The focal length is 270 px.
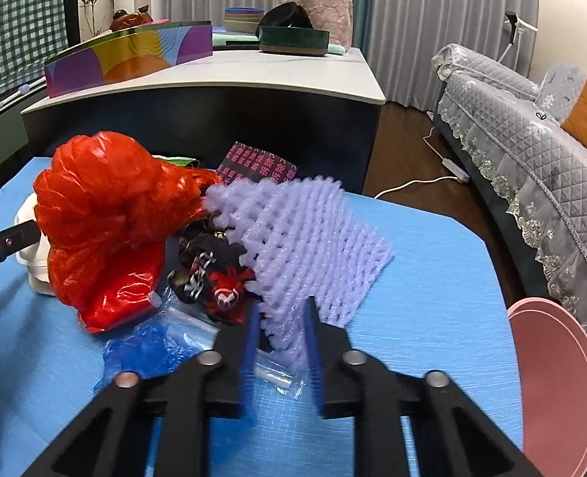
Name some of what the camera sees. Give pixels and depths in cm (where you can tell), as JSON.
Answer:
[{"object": "foam net", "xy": [303, 238]}, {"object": "mat", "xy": [437, 269], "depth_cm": 20.5}, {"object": "plastic bag", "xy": [103, 216], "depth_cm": 11.0}]

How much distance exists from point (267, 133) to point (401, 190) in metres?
0.746

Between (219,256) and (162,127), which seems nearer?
(219,256)

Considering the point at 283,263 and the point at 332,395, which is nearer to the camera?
the point at 332,395

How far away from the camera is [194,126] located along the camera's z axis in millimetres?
254

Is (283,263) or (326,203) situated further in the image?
(326,203)

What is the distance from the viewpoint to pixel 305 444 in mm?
111

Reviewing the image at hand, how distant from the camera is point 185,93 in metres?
0.230

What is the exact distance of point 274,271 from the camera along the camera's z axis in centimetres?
12.5

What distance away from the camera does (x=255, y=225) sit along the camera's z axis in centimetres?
12.4

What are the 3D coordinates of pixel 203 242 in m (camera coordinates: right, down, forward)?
(-0.051, 0.002, 0.148)

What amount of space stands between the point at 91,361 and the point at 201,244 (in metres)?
0.109

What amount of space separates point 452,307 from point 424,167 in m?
1.028

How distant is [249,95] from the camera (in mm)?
225

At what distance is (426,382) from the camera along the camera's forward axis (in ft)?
0.204

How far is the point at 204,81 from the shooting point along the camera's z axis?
0.223 metres

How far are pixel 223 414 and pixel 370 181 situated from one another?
0.919 m

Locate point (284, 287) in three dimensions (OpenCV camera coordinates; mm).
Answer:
(-4, 23, 126)
